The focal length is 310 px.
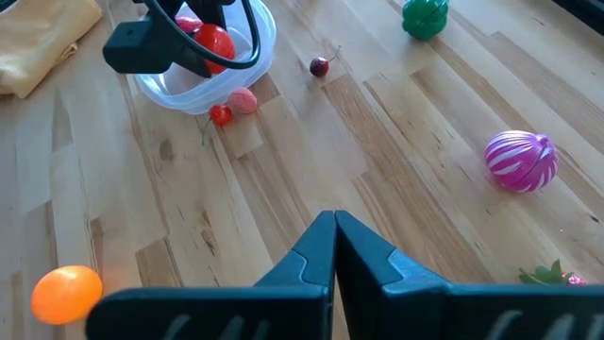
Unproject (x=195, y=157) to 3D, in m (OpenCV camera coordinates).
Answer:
(-0.129, -0.017, 0.362)

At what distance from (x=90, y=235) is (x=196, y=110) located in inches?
7.40

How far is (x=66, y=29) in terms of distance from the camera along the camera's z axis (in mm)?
489

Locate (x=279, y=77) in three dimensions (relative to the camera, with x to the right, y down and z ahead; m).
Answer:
(-0.032, -0.118, 0.385)

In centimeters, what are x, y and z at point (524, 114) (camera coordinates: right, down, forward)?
(22.3, -5.8, 30.9)

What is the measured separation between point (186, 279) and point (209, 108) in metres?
0.20

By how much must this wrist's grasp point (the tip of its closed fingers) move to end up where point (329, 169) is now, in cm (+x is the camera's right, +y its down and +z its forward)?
(1.6, -2.1, 21.6)

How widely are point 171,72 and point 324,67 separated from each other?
21.8 cm

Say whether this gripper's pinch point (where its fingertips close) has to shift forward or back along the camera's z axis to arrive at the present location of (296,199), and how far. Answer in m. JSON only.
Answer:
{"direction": "forward", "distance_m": 0.209}

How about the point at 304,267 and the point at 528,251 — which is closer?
the point at 304,267

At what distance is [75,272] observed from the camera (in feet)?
0.96

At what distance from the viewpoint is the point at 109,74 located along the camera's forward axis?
0.45 m

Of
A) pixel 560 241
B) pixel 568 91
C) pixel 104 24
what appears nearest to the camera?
pixel 560 241

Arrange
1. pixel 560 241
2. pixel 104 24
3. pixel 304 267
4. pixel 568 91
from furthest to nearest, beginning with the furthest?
pixel 104 24
pixel 568 91
pixel 560 241
pixel 304 267

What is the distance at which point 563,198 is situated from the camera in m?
0.27

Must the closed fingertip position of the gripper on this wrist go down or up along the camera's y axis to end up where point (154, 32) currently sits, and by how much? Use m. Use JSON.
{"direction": "up", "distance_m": 0.134}

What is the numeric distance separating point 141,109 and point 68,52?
206mm

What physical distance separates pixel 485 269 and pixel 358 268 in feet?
0.80

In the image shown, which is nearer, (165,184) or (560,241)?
(560,241)

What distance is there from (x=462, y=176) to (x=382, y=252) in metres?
0.26

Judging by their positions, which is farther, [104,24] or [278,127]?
[104,24]

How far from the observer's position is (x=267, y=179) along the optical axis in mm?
333

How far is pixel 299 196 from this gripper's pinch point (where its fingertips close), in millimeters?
211

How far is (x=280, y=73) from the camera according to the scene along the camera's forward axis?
1.274ft

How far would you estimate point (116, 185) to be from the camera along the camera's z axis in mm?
368

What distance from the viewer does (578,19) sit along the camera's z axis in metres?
0.34

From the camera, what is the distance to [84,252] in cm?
34.0
